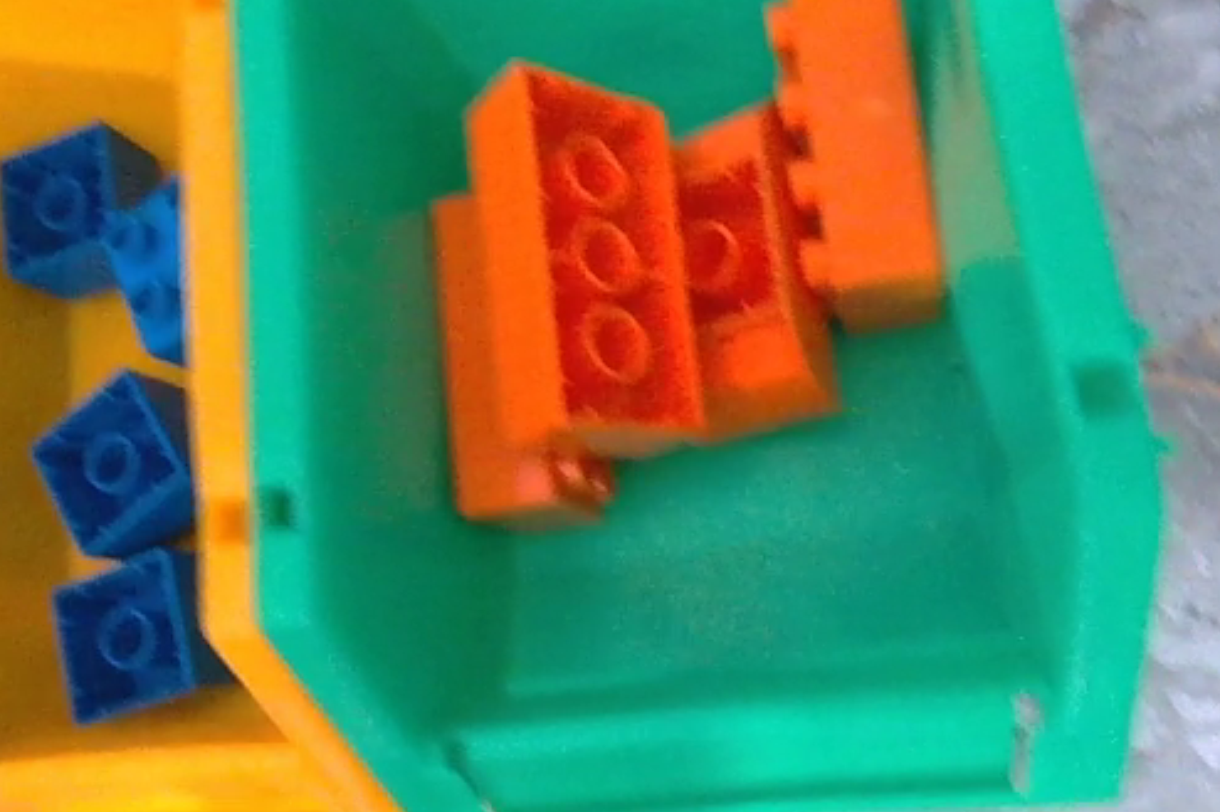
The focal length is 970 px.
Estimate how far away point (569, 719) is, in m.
0.159
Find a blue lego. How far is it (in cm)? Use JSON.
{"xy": [60, 186], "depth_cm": 23.0}
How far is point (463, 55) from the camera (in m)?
0.214
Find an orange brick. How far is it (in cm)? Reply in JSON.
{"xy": [571, 159], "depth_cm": 17.0}
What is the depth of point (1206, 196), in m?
0.186
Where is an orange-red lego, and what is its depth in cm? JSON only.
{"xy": [769, 368], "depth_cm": 17.4}
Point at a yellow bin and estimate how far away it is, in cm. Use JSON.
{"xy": [11, 30], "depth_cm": 19.4}
